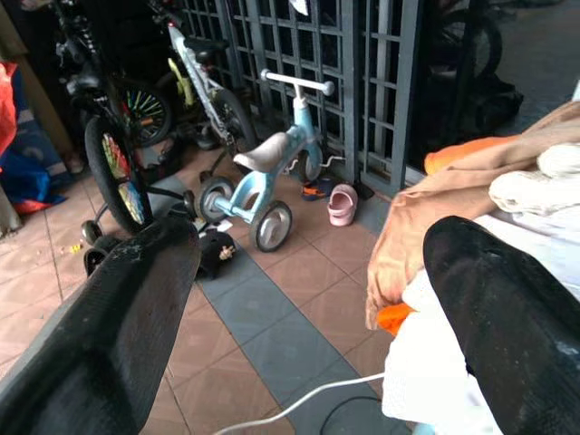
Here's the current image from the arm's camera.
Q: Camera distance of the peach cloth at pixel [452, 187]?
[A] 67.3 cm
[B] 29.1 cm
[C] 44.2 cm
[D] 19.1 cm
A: B
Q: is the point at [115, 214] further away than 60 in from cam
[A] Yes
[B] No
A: B
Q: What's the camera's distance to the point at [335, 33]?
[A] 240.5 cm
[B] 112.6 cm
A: B
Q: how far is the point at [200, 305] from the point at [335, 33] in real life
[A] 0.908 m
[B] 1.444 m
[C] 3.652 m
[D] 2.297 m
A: A
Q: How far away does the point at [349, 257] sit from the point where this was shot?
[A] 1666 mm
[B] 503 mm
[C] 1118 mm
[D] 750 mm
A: C
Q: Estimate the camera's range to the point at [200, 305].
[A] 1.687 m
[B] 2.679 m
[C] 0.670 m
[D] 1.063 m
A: D
